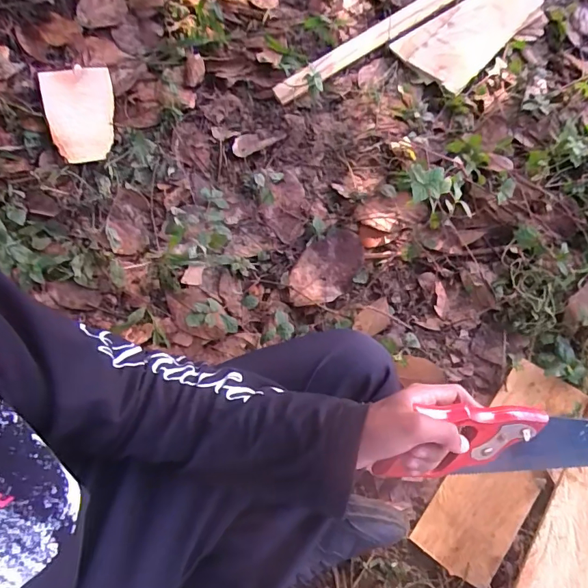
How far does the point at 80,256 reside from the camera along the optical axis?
76.1cm

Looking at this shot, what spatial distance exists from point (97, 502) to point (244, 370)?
0.184m

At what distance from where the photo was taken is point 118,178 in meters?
0.828

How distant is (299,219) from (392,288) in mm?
200

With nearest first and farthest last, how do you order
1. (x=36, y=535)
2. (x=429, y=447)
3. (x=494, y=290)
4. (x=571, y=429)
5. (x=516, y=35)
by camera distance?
1. (x=36, y=535)
2. (x=429, y=447)
3. (x=571, y=429)
4. (x=494, y=290)
5. (x=516, y=35)

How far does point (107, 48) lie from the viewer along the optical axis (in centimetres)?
92.6

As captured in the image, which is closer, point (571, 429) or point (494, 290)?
point (571, 429)

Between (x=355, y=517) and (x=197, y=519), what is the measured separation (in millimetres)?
188

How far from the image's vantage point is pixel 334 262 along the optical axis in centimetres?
75.2

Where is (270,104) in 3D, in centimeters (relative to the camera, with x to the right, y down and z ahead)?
(-4.2, -35.4, 89.1)

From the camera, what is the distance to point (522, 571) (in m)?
0.473

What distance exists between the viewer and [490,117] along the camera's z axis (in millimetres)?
853

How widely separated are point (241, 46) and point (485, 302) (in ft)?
2.167

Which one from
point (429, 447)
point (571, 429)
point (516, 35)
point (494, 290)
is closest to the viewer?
point (429, 447)

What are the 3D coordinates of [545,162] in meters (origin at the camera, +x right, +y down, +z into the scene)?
(0.410, -0.212, 0.733)

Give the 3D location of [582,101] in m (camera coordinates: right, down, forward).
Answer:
(0.530, -0.351, 0.835)

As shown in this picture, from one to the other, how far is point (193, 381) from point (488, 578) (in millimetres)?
452

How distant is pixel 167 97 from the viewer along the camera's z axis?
34.94 inches

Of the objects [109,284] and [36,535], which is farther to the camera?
[109,284]

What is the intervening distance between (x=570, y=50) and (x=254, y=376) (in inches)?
38.05

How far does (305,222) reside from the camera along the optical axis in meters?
0.792

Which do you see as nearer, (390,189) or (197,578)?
(197,578)

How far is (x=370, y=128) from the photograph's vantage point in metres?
0.868
